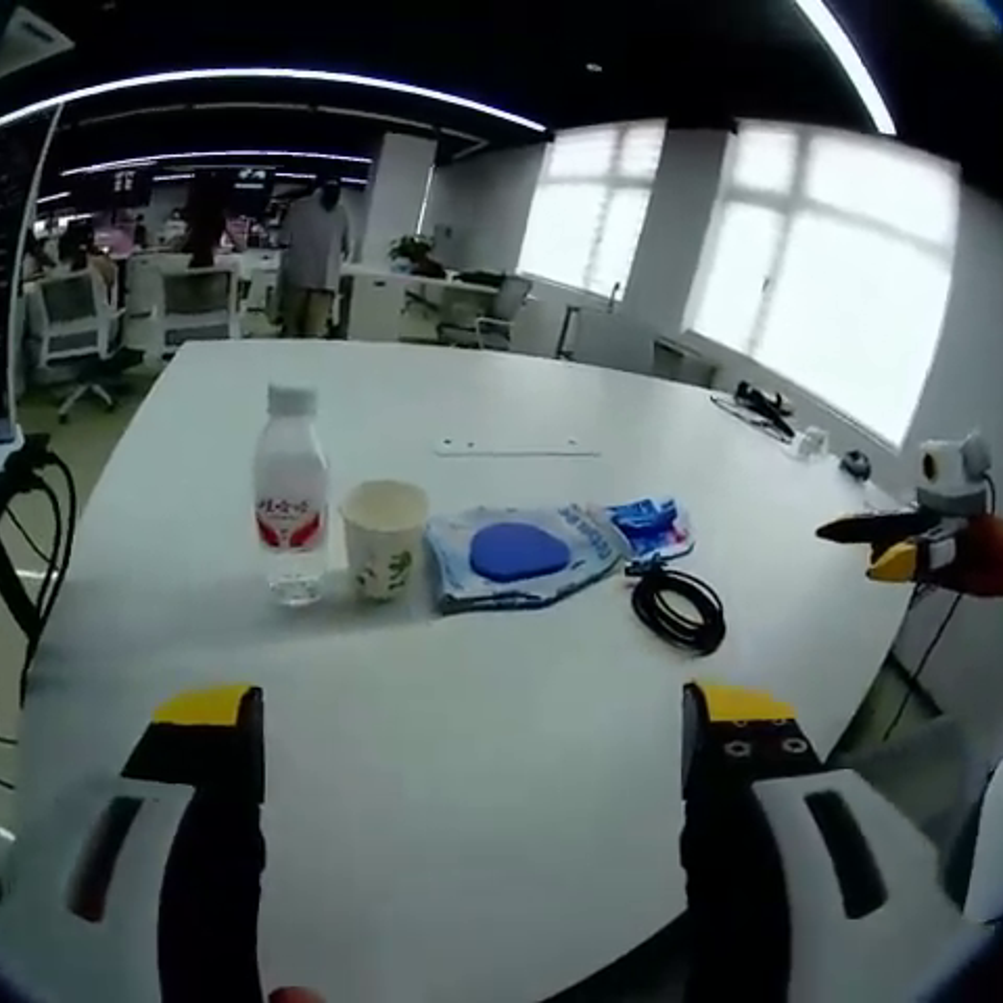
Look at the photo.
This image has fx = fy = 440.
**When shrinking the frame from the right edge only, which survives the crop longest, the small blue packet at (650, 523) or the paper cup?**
the paper cup

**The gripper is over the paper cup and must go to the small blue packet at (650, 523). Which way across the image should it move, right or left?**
right

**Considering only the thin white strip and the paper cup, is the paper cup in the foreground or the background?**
the foreground

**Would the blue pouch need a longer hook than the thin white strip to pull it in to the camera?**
no

